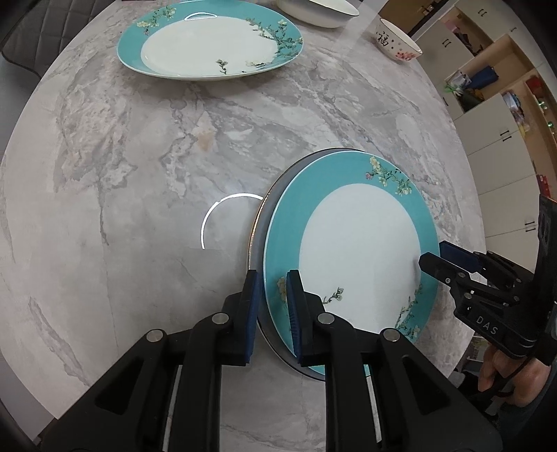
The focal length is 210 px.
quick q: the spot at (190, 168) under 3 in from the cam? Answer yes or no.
no

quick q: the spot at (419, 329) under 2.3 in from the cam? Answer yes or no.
no

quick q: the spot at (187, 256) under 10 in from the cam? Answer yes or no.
yes

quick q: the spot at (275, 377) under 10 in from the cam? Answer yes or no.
yes

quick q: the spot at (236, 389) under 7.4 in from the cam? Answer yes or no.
yes

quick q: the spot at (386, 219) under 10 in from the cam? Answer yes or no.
yes

